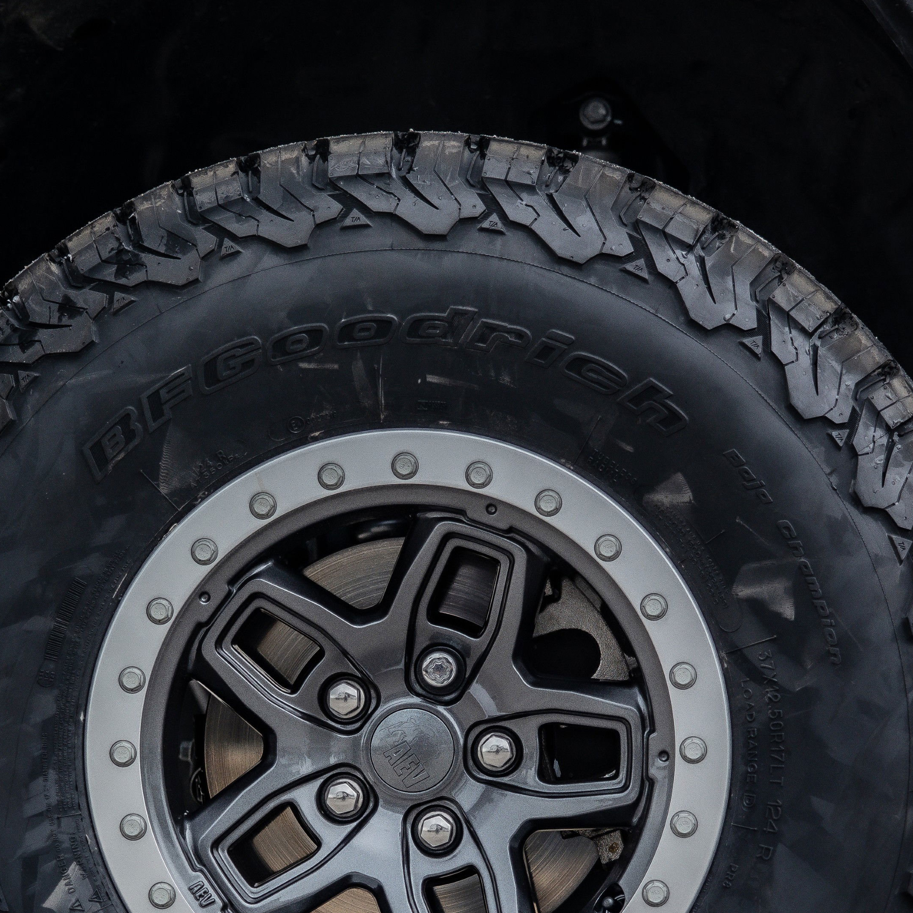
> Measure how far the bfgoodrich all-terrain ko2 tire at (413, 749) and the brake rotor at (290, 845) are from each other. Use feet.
~0.4 ft.
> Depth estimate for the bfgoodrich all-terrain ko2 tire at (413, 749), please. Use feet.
~5.3 ft.
